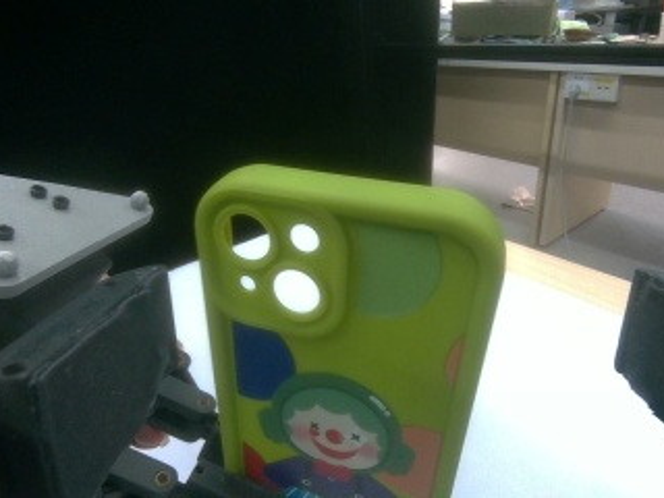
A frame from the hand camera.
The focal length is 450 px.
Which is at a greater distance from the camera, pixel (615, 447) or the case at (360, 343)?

Pixel (615, 447)

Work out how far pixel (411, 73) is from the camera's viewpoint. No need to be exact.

138 centimetres

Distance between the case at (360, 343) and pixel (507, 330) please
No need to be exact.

32 centimetres

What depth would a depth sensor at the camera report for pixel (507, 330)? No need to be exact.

37 centimetres

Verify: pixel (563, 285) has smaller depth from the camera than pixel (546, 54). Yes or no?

Yes

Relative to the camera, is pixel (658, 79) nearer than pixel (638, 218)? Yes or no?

Yes

